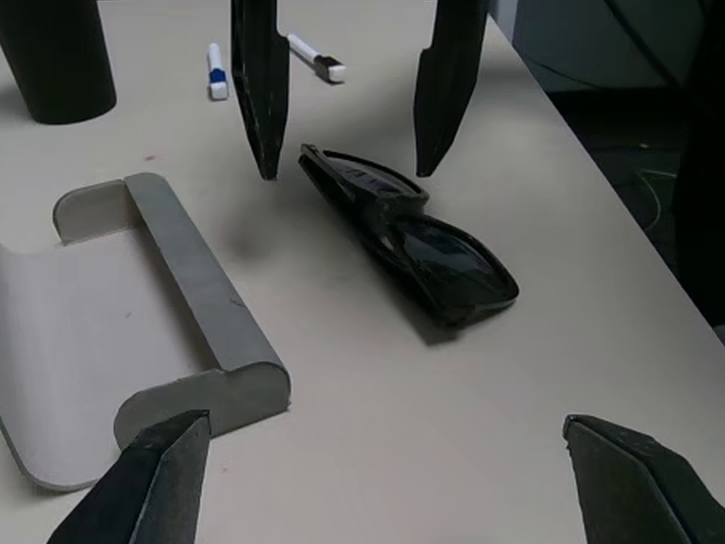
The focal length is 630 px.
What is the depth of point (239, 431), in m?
0.205
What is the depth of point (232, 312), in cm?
21.0
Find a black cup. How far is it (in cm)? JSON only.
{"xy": [45, 21], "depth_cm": 37.2}
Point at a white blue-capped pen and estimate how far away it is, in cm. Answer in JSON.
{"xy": [216, 74], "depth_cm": 44.3}
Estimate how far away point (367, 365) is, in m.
0.223
